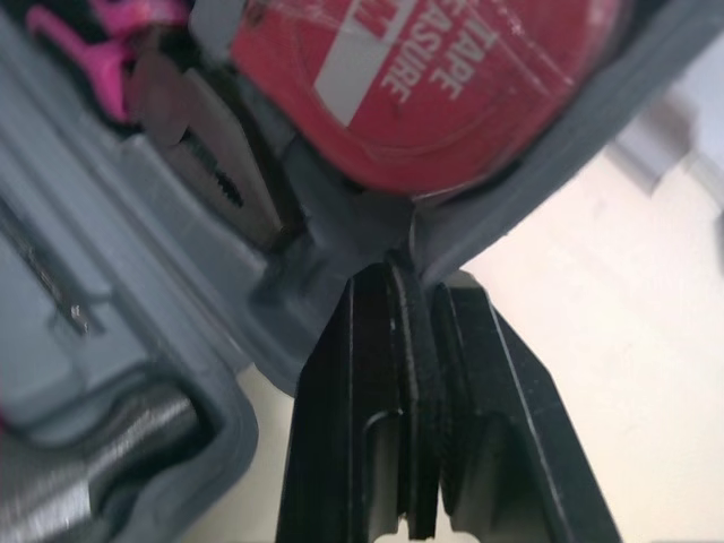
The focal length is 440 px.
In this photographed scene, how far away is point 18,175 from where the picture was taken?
0.116 meters

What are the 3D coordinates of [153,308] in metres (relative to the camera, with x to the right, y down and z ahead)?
(-0.055, 0.011, 0.115)

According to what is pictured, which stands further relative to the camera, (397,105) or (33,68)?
(33,68)

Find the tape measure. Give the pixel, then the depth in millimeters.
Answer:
(453, 69), 62 millimeters

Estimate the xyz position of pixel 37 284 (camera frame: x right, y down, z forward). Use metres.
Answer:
(-0.079, 0.005, 0.107)

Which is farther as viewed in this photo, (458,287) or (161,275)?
(161,275)

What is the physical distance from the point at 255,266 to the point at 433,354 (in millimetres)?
63

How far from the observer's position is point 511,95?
0.201 feet

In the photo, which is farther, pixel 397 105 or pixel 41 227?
pixel 41 227

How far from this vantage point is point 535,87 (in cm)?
6.0

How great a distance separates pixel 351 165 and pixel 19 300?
8.5 centimetres

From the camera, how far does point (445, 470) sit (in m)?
0.061

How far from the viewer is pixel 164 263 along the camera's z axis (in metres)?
0.122

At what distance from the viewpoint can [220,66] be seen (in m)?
0.103

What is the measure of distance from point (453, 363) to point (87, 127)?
123 millimetres

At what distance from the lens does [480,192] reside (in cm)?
6.8

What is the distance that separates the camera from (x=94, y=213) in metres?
0.121

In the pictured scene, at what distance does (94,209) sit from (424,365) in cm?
10.5
